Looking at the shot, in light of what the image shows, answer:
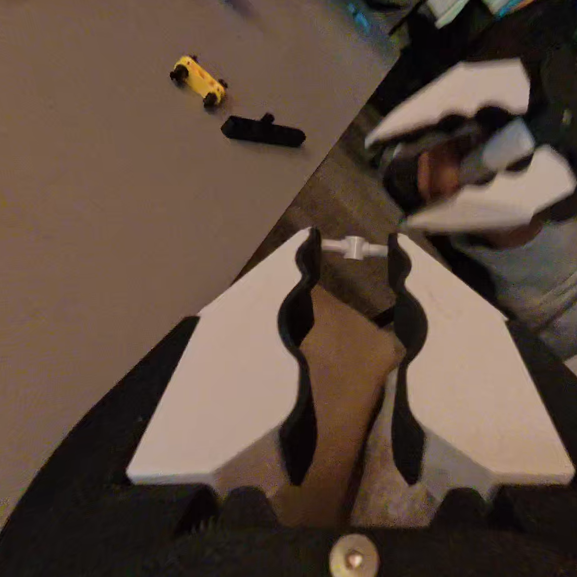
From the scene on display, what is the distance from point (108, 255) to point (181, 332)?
59 millimetres

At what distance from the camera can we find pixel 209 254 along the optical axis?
0.166m

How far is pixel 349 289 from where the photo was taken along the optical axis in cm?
143.8

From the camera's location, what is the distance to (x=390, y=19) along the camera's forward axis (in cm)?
342.0

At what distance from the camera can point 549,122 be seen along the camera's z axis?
0.629 ft

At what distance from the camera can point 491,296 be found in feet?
1.062

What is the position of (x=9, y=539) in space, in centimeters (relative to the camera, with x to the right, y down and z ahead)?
(-3.5, 3.3, 6.4)

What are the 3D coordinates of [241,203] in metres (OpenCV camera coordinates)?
(-0.018, -0.038, 0.191)

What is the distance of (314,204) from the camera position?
5.021ft

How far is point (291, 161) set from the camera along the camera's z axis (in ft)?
0.762

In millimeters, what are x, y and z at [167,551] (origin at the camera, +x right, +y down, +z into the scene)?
(-14, 32, 55)

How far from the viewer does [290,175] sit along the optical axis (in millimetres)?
226

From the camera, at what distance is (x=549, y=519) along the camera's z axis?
0.176 feet
